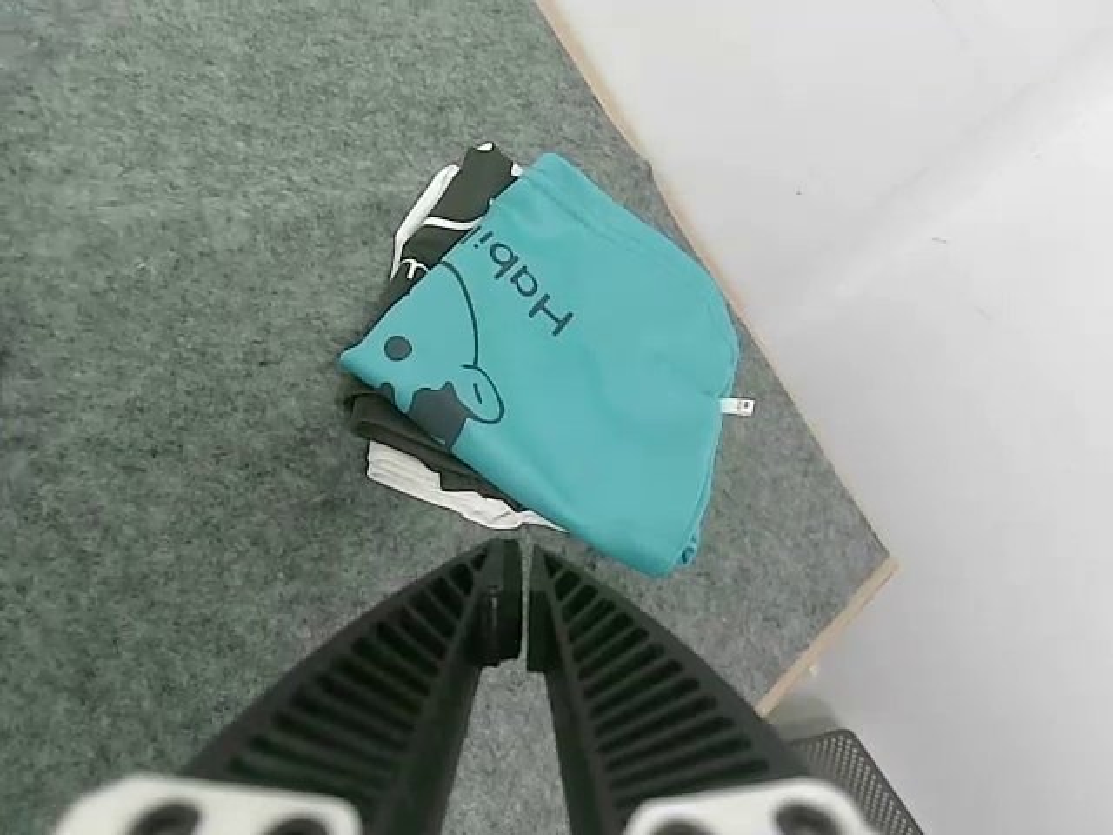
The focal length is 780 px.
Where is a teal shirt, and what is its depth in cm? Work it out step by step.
Position in the image: (566, 357)
Edges: (447, 256), (711, 465)
Size in pixels = sqrt((711 - 447)^2 + (465 - 256)^2) = 337 px
Real size ≈ 14.0 cm
Depth = focal length * real size / size in pixels = 780 * 14.0 / 337 = 32.4 cm
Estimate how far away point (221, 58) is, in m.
0.354
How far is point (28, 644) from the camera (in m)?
0.227
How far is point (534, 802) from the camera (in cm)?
29.4
